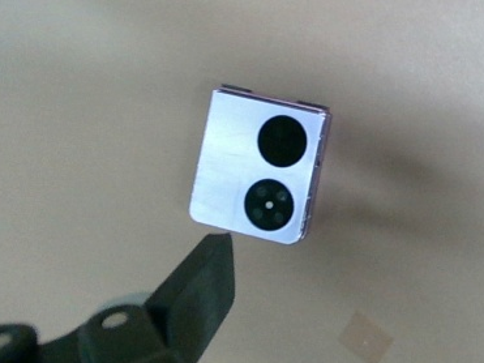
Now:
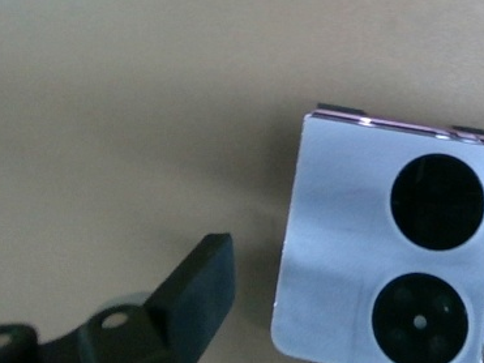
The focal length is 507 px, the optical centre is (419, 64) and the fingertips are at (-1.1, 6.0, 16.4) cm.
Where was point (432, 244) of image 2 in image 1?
[278, 164]
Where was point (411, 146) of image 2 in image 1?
[270, 111]
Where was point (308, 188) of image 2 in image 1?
[213, 131]
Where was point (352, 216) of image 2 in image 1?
[237, 147]
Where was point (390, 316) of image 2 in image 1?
[254, 201]
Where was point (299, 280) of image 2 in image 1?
[206, 181]
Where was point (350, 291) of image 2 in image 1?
[233, 188]
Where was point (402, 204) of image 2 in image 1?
[263, 141]
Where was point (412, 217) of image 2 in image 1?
[268, 149]
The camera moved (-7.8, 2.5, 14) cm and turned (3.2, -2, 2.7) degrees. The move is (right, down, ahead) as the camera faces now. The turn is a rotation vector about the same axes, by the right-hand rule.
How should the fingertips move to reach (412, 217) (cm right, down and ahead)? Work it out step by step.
Match in image 1: (268, 149)
Lens distortion: small
With the camera's turn undone = (268, 149) rotated by (-3.2, 2, -2.7) degrees = (290, 184)
Parallax in x = 290 - 412 = -122 px
Pixels from centre = 290 - 419 = -129 px
Depth = (focal length · move right - pixels from centre · move ahead) / parallax = (507 · (-7.8) - (-129) · 14) / (-122) = (-3954.6 - (-1806)) / (-122) = -2148.6 / (-122) = 17.6 cm
Right of the camera = (x - centre x) · depth / focal length = (412 - 419) · 17.6 / 507 = -0.2 cm
Down from the camera = (y - centre y) · depth / focal length = (217 - 64) · 17.6 / 507 = 5.3 cm
Offset = (right, down, depth) - fingertips = (-0.2, 5.3, 17.6) - (-1.1, 6.0, 16.4) = (0.9, -0.7, 1.2) cm
Between the fingers? maybe
